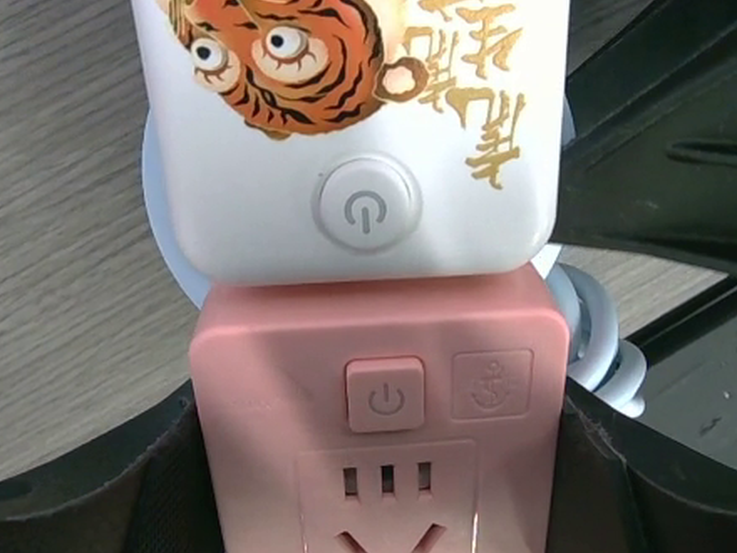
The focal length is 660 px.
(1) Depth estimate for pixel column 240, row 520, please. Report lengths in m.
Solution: 0.110 metres
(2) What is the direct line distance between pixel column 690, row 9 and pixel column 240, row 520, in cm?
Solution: 14.7 centimetres
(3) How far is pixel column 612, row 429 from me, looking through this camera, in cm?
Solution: 9.7 centimetres
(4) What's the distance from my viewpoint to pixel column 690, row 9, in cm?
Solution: 14.9 centimetres
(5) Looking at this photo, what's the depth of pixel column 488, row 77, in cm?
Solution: 8.6 centimetres
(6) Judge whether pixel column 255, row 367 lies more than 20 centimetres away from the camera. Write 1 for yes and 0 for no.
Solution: 0
